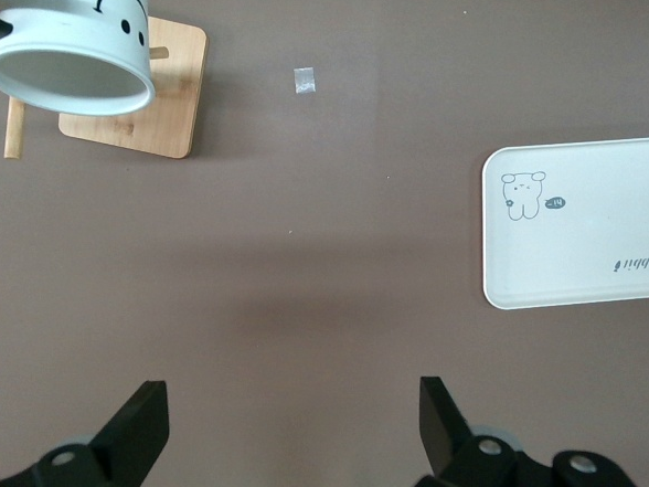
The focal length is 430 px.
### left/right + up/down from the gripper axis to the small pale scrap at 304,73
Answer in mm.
15mm left and 220mm up.

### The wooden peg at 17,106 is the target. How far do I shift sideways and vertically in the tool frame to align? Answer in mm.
206mm left and 135mm up.

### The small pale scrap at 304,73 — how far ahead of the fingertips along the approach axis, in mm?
390mm.

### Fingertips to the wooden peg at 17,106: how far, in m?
0.287m.

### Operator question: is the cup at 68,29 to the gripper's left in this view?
Yes.

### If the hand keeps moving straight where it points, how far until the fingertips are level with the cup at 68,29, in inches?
3.6in.

